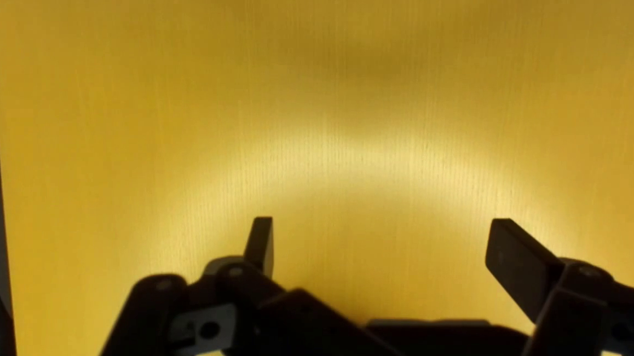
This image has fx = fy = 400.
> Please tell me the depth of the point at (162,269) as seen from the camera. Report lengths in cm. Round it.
Approximately 56 cm.
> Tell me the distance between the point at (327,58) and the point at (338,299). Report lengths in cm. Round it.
Approximately 32 cm.
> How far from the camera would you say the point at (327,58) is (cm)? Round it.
Approximately 47 cm.
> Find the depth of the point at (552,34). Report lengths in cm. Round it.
Approximately 45 cm.
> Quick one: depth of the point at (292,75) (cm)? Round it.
Approximately 48 cm.
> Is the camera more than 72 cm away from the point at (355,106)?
No.
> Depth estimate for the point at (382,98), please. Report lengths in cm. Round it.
Approximately 48 cm.
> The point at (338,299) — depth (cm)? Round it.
Approximately 55 cm.
